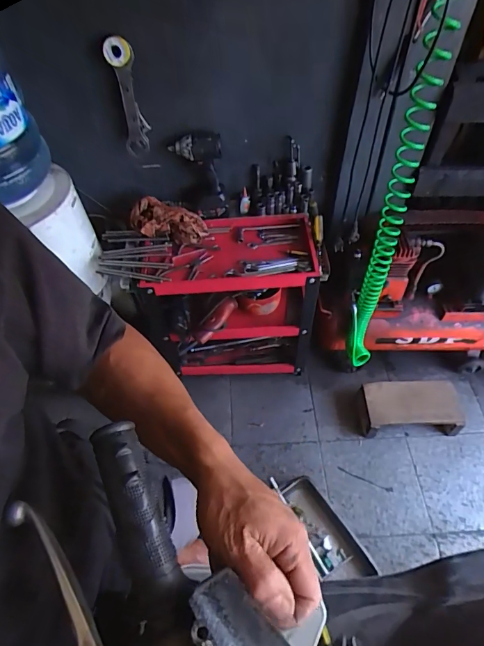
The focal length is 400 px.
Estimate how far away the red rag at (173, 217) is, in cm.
118.2
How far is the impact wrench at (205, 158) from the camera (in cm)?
114.0
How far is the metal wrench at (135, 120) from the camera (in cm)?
98.9
